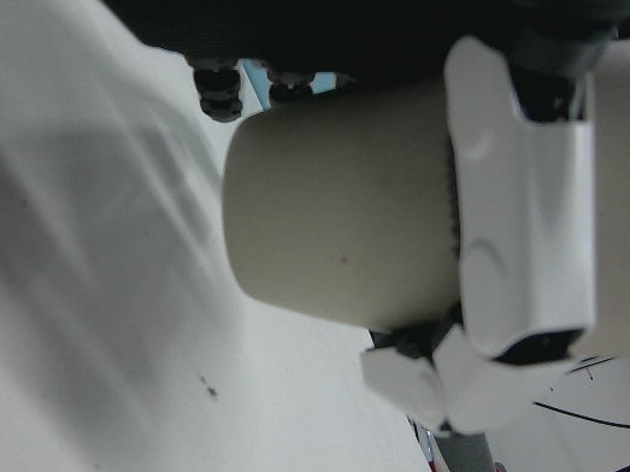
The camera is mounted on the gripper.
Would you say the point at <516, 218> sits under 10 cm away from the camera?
yes
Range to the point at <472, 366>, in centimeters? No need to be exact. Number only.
9
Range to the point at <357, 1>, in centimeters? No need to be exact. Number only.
8
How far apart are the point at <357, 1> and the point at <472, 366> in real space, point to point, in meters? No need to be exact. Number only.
0.06
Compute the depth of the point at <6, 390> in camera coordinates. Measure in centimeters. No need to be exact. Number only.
11
